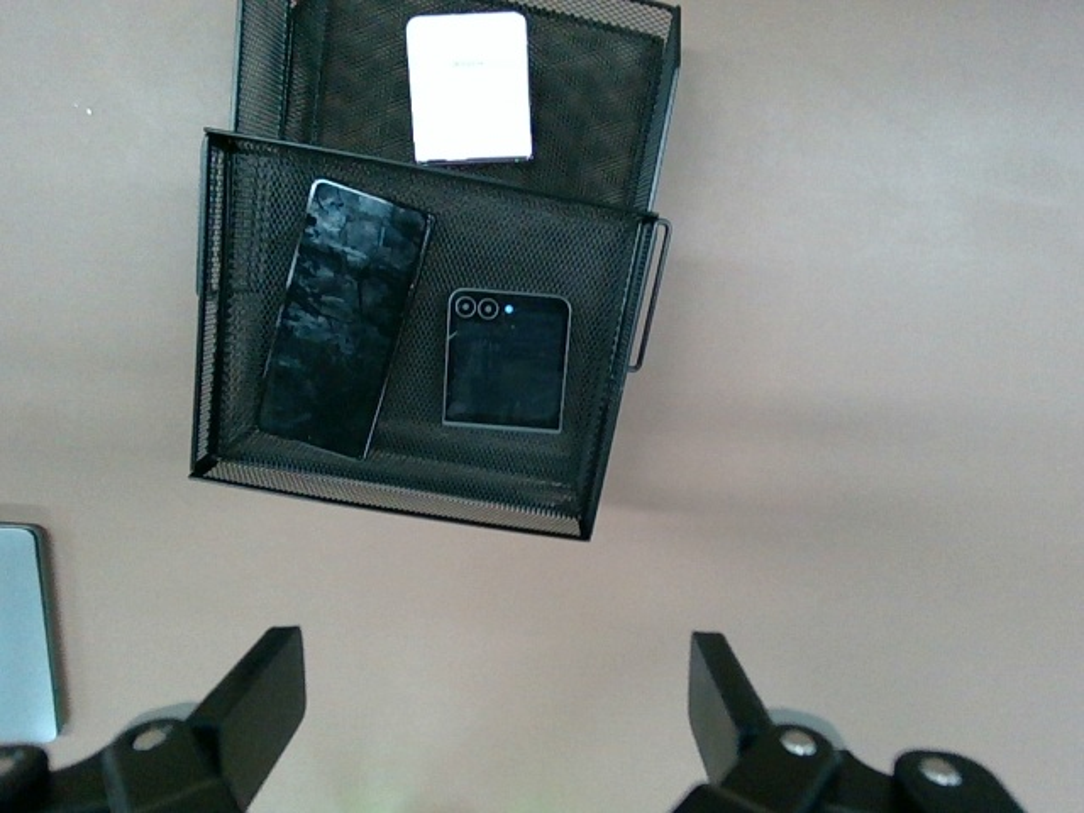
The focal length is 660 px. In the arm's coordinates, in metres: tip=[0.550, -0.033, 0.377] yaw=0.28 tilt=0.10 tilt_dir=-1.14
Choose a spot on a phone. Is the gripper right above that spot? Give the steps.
Phone: at (363, 244)
Going straight down, the gripper lands at: (518, 423)
Gap right in the image ≈ -0.089 m
Gap up in the image ≈ 0.106 m
Image right, in the arm's axes = (cos(yaw), sin(yaw)) = (cos(0.28), sin(0.28)) = (0.961, 0.276)
Image up, in the arm's axes = (-sin(yaw), cos(yaw)) = (-0.276, 0.961)
Move = gap right · image right + gap up · image up = -0.089 · (0.961, 0.276) + 0.106 · (-0.276, 0.961) = (-0.115, 0.077) m
New position = tip + move = (0.550, -0.033) + (-0.115, 0.077) = (0.435, 0.044) m
Length of the move = √((-0.115)² + 0.077²) = 0.138 m
Lined up (within 0.02 m)? 0.138 ≥ 0.02, so no
